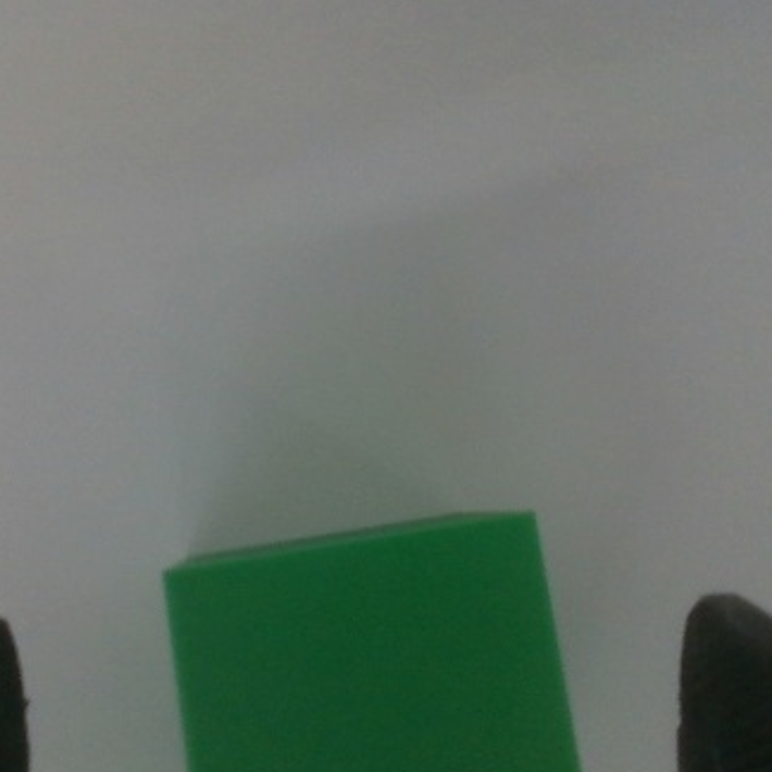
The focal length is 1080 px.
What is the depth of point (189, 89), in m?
0.20
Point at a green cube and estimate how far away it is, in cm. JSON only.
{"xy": [382, 682], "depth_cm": 13.7}
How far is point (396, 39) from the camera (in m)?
0.20
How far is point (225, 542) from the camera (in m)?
0.18
